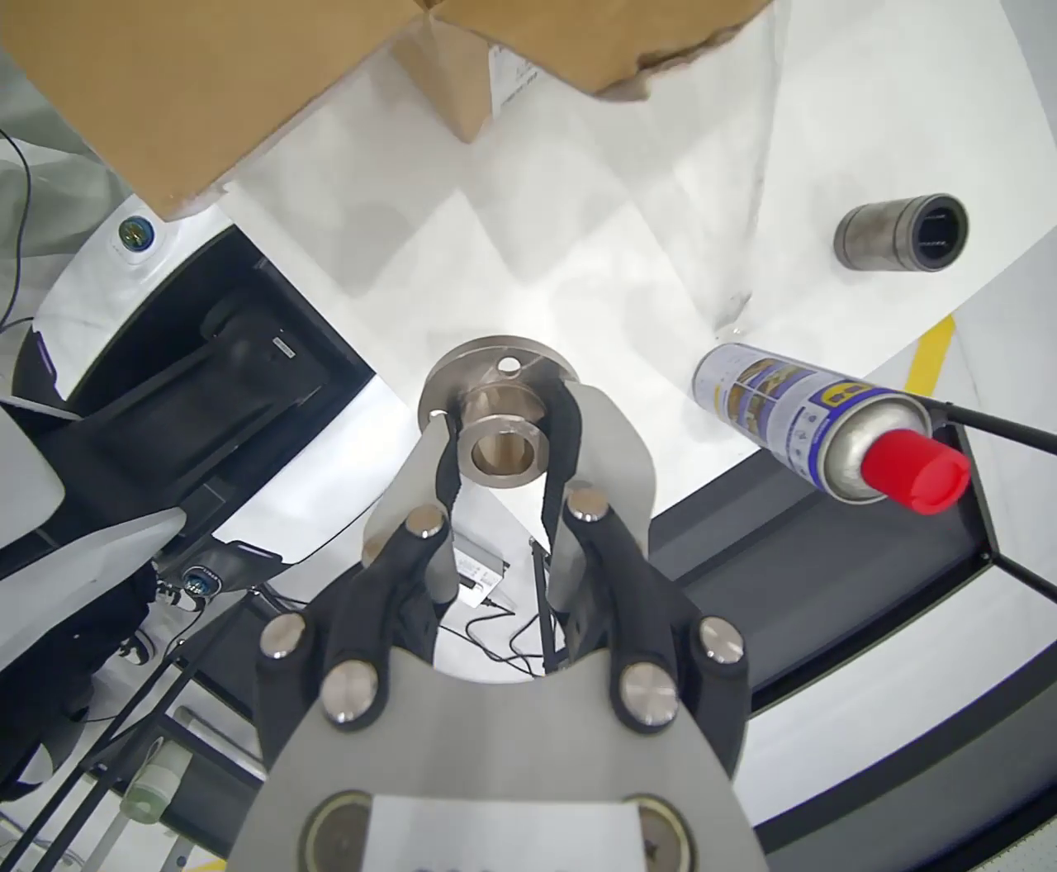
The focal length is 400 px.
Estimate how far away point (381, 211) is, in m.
0.305
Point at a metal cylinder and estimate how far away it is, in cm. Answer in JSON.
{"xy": [919, 234], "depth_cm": 23.9}
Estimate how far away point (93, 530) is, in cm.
48.3
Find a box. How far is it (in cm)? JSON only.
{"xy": [174, 92], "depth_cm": 12.4}
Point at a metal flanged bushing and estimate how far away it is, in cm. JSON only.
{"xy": [493, 382], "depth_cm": 12.8}
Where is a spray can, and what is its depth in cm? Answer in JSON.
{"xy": [860, 440], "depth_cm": 19.3}
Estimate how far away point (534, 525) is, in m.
0.403
